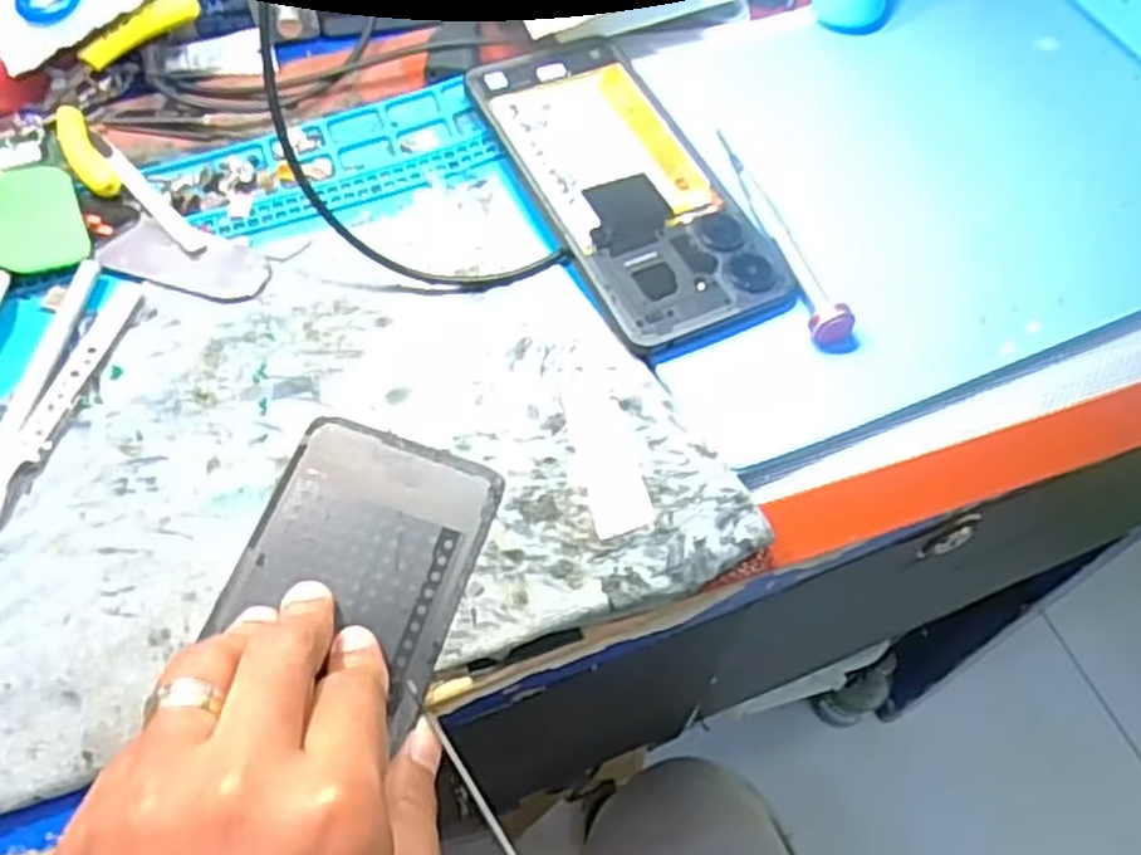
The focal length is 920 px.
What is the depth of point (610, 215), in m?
0.387
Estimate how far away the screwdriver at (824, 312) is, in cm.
38.0
